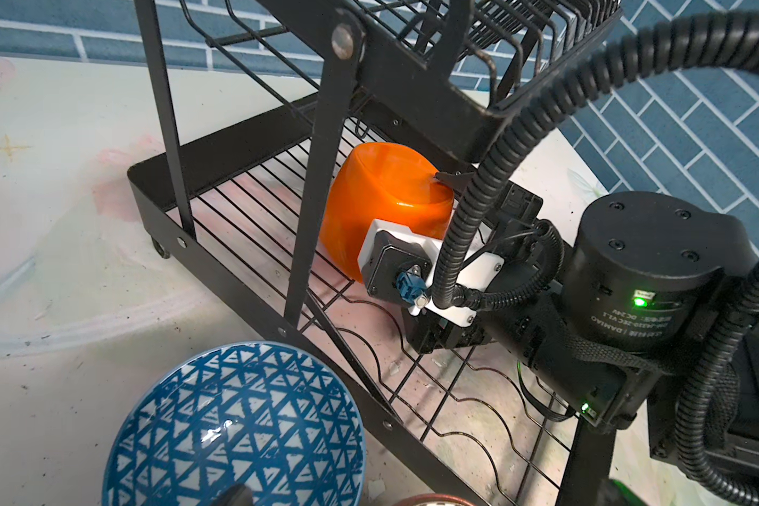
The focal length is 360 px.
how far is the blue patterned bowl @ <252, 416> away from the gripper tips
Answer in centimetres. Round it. 17 centimetres.
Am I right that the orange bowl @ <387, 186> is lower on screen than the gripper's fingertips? No.
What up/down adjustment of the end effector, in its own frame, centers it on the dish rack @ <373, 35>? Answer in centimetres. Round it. Up: 10 centimetres.
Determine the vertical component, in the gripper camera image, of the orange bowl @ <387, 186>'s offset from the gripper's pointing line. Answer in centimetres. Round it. Up: 4 centimetres.
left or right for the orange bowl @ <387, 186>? Left.
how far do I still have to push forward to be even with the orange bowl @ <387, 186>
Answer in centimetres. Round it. 19 centimetres.
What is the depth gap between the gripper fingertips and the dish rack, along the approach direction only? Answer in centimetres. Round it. 7 centimetres.
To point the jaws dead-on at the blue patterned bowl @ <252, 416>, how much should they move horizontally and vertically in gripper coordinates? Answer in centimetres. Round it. Left: 11 centimetres, then down: 8 centimetres.
